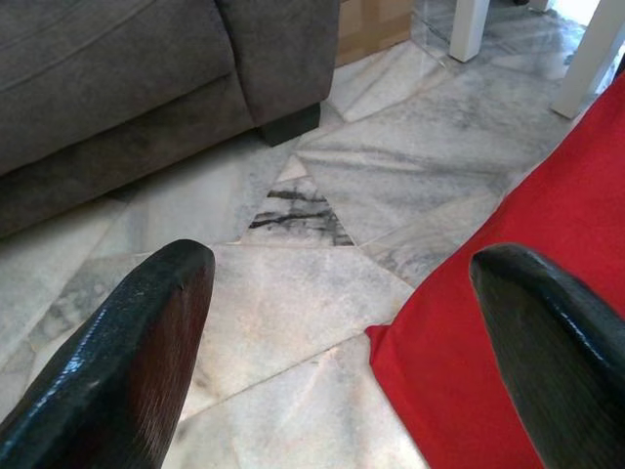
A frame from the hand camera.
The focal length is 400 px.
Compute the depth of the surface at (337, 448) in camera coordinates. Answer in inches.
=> about 21.0 in
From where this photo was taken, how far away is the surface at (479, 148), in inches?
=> about 30.5 in
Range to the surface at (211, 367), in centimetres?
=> about 62.0 cm
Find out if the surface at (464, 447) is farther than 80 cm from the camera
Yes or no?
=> no
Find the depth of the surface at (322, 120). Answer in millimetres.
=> about 882 mm
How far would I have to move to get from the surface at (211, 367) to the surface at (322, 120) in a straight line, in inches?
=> about 22.2 in
